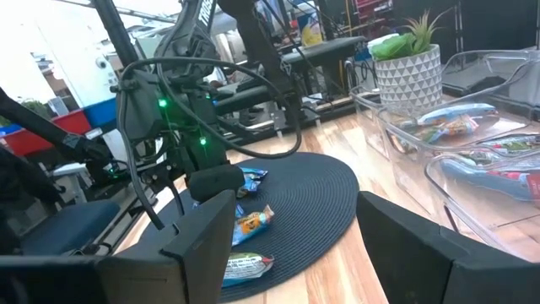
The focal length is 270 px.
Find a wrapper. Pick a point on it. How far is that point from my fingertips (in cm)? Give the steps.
Where the fingertips would meet: pixel (296, 199), depth ≈ 10.9 cm
Wrapper: pixel (248, 265), depth ≈ 30.7 cm
Forward = object depth - fingertip depth = 30.7 - 10.9 = 19.8 cm
Right of the fingertips ≈ -3.4 cm
Down from the fingertips ≈ 10.8 cm
Distance = sqrt(forward^2 + right^2 + down^2) = sqrt(19.8^2 + (-3.4)^2 + 10.8^2) = 22.8 cm
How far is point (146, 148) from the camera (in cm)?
34.1
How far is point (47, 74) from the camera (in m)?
3.311
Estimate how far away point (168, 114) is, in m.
0.306
